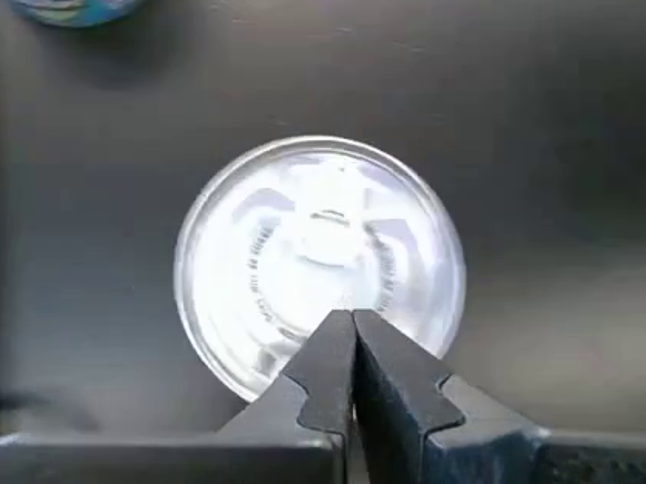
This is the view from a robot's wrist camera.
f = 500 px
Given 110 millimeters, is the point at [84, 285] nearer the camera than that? Nope
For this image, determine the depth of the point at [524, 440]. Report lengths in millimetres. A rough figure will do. About 40 millimeters
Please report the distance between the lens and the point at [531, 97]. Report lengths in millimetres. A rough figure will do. About 198 millimeters
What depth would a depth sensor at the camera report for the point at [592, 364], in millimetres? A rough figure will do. About 180 millimeters
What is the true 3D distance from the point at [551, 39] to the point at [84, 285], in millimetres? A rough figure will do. About 206 millimeters
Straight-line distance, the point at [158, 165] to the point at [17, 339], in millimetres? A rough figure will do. About 83 millimeters
